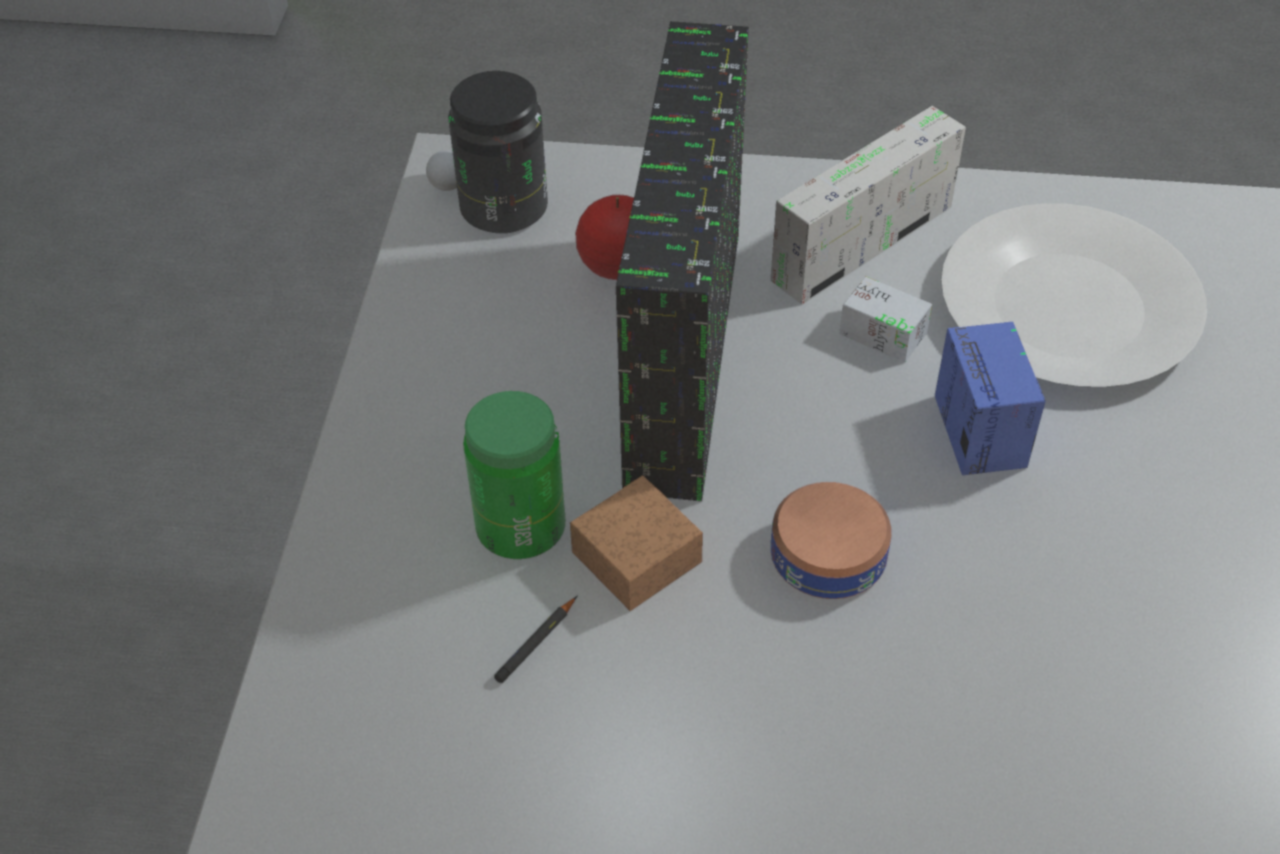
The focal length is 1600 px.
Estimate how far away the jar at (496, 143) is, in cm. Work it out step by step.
Actual size ≈ 13.7 cm
Edges: (491, 71), (503, 233)
Size in the image = √((503 - 491)² + (233 - 71)²) = 162 px
Distance = focal length · actual size / size in the image = 1600 · 13.7 / 162 = 135.3 cm
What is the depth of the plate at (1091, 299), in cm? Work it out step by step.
Actual size ≈ 21.1 cm
Edges: (945, 262), (1203, 327)
Size in the image = √((1203 - 945)² + (327 - 262)²) = 266 px
Distance = focal length · actual size / size in the image = 1600 · 21.1 / 266 = 126.9 cm
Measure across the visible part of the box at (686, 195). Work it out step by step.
Actual size ≈ 34.9 cm
Edges: (647, 479), (710, 24)
Size in the image = √((710 - 647)² + (479 - 24)²) = 459 px
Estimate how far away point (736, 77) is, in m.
1.181
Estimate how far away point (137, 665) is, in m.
1.869
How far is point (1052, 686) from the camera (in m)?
1.092
